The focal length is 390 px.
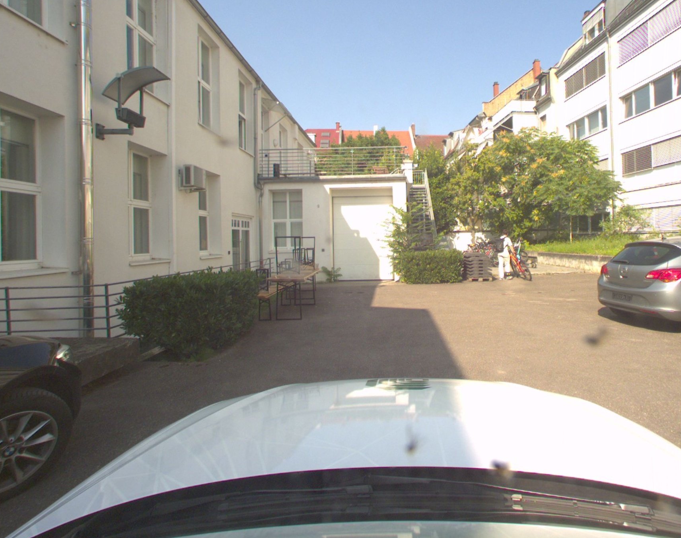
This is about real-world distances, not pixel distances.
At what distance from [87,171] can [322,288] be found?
6570mm

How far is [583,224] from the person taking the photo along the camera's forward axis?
2442cm

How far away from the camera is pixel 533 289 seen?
10.7 metres

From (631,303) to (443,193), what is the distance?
20.2m

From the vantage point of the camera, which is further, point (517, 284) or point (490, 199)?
point (490, 199)

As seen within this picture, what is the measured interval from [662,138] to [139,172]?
69.2 ft

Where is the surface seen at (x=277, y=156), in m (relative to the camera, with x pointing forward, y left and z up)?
(18.38, 2.87, 5.26)

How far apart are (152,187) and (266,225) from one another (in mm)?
6115

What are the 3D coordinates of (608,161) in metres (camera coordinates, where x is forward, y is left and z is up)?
(19.76, -15.35, 5.99)

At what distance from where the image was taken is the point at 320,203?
15009 mm

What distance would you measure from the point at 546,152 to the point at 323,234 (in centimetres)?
1398

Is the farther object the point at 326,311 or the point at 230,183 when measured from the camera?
the point at 230,183

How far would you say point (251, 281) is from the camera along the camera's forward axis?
6106 millimetres

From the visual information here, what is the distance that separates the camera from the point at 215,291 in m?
5.32

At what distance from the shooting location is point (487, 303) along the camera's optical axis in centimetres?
856

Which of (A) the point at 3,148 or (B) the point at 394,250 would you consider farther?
(B) the point at 394,250

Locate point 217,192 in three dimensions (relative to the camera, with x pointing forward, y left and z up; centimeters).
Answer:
(1216, 364, 233)

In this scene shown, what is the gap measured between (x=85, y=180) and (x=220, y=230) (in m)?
5.52

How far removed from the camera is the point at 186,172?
9.73m

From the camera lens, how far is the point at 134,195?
30.2ft

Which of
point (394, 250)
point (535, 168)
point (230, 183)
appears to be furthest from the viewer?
point (535, 168)

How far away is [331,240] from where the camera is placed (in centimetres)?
1530

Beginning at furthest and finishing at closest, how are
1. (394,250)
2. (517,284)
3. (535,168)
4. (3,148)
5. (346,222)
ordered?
(535,168)
(346,222)
(394,250)
(517,284)
(3,148)
